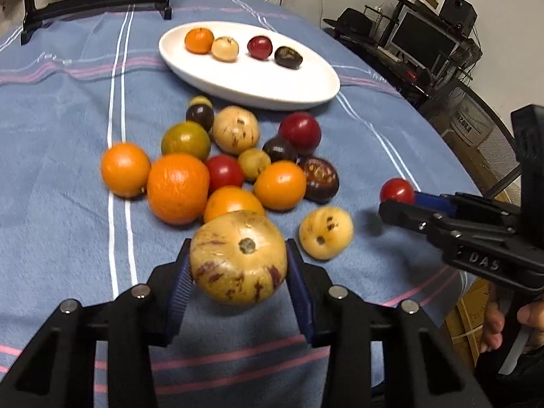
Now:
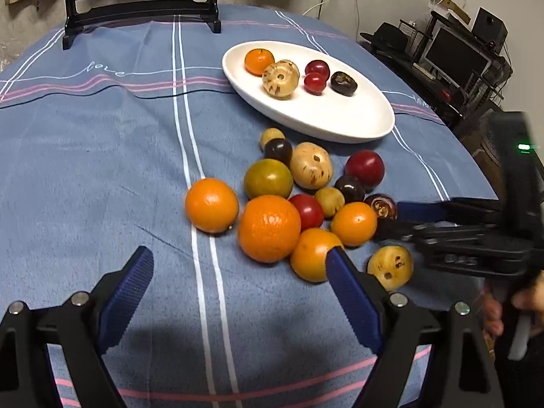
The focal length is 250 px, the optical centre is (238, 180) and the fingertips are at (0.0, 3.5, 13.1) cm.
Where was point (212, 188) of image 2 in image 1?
[125, 152]
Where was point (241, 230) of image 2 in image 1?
[149, 190]
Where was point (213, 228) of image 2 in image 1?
[126, 191]
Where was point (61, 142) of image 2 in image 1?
[8, 126]
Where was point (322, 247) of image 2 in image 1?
[235, 207]
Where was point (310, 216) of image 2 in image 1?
[226, 176]
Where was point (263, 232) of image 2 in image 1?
[164, 187]
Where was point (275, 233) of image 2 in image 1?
[176, 188]
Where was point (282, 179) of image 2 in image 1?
[194, 139]
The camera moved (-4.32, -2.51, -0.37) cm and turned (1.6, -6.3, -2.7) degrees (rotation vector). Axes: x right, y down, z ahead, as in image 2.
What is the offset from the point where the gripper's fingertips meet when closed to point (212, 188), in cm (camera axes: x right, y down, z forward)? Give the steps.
Match in image 1: (125, 152)
Lens distortion: too large to triangulate
Depth ≈ 17.0 cm
Right of the camera = (x - centre x) * depth / focal length = (212 - 238) * 17.0 / 250 = -1.8 cm
Down from the camera = (y - centre y) * depth / focal length = (188 - 180) * 17.0 / 250 = 0.5 cm
From the fingertips = (right, down, depth) - fingertips = (-1.8, 0.5, 17.0) - (0.0, 3.5, 13.1) = (-1.8, -3.0, 3.9) cm
If I closed now, would that point be between the fingertips? no
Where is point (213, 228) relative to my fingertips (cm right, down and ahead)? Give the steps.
Match in image 1: (126, 191)
Lens distortion: too large to triangulate
Depth ≈ 17.1 cm
Right of the camera = (x - centre x) * depth / focal length = (213 - 238) * 17.1 / 250 = -1.7 cm
Down from the camera = (y - centre y) * depth / focal length = (228 - 180) * 17.1 / 250 = 3.3 cm
From the fingertips = (right, down, depth) - fingertips = (-1.7, 3.3, 17.1) - (0.0, 3.5, 13.1) = (-1.7, -0.2, 4.0) cm
If I closed now, would that point be between the fingertips? no
